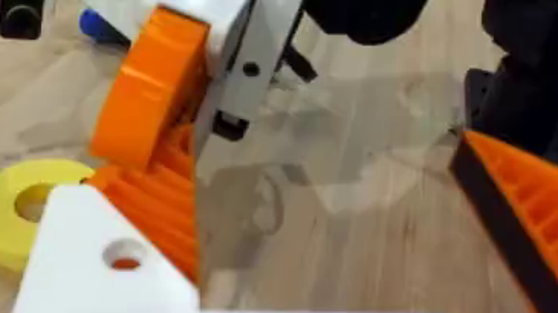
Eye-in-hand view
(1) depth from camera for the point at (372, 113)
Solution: about 524 millimeters
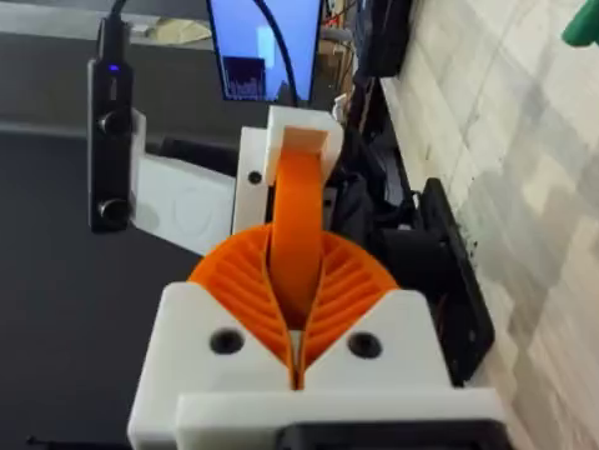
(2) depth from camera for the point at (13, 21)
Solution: about 2853 millimeters
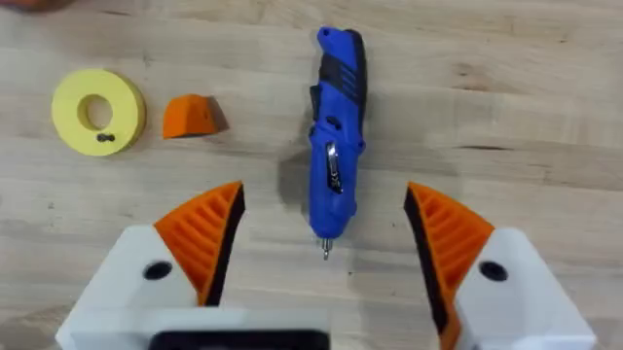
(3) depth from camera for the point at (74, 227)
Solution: about 395 millimeters
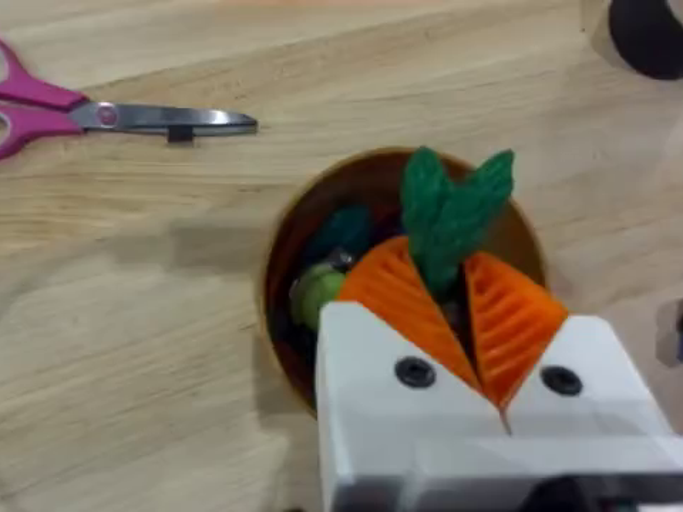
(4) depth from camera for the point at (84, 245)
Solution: about 317 millimeters
